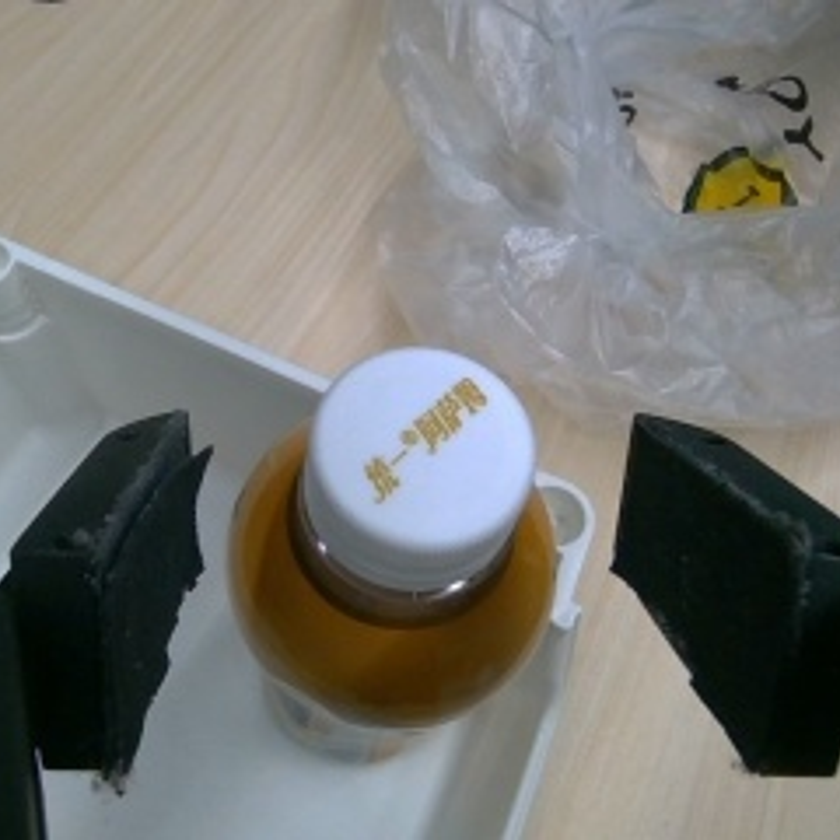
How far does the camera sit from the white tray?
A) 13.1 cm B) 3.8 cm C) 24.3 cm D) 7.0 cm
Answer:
C
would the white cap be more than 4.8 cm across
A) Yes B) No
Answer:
B
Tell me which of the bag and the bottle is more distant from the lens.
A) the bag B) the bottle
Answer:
A
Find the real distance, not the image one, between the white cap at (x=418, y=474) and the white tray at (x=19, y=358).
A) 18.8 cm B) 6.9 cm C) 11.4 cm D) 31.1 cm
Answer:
A
